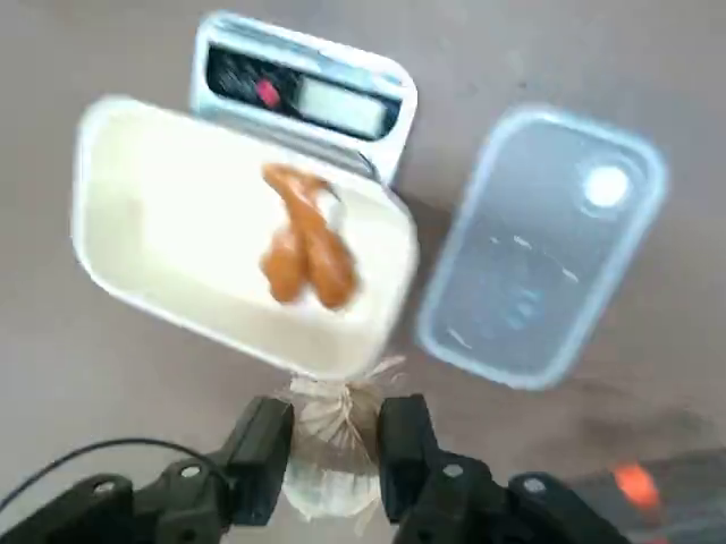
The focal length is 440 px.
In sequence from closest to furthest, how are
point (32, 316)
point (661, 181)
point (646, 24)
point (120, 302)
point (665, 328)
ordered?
point (646, 24), point (661, 181), point (665, 328), point (120, 302), point (32, 316)

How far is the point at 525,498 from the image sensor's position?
0.090 m

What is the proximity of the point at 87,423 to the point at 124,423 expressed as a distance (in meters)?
0.045

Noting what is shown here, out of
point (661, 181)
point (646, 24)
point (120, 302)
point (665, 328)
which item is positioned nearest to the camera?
point (646, 24)

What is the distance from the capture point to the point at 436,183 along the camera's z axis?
0.302m

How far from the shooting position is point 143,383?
414mm

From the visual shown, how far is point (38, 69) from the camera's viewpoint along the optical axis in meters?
0.334

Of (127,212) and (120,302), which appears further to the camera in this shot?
(120,302)

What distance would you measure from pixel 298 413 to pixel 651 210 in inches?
10.37

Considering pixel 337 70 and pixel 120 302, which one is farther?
pixel 120 302

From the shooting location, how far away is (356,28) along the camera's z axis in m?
0.281

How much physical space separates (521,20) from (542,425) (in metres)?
0.288

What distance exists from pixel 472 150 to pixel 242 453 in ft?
0.805

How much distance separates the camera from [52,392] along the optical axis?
442mm

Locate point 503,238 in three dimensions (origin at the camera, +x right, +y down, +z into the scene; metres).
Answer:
(0.095, -0.027, 0.304)

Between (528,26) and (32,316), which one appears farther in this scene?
(32,316)

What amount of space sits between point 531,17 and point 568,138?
0.076m

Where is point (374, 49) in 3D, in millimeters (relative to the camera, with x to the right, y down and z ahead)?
(5, -148, 283)

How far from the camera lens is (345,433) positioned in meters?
0.129

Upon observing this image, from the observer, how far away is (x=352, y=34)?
28.2 cm

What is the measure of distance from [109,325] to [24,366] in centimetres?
12.4

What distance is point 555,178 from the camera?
0.933 ft

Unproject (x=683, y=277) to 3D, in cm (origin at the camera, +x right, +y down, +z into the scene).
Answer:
(21.0, 0.0, 28.9)
